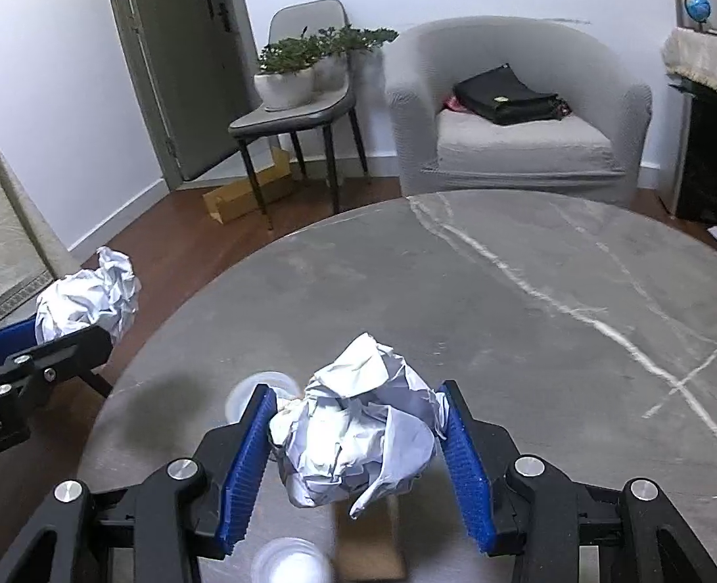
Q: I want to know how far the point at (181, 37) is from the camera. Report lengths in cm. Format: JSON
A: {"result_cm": 199.5}
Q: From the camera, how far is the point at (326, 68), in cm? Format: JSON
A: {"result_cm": 138.2}
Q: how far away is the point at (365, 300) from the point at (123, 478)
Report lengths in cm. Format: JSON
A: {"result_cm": 19.0}
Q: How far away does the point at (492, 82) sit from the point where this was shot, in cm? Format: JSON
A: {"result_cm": 114.4}
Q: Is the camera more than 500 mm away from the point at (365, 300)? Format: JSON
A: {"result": false}
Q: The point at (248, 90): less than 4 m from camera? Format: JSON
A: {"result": true}
